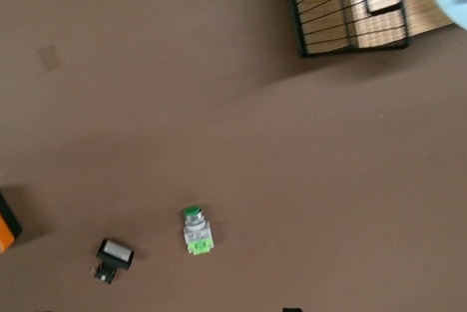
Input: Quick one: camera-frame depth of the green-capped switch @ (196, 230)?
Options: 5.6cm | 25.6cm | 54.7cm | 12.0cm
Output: 54.7cm
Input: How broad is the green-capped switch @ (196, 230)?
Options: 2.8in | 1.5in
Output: 1.5in
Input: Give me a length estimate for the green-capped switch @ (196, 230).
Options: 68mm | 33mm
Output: 68mm
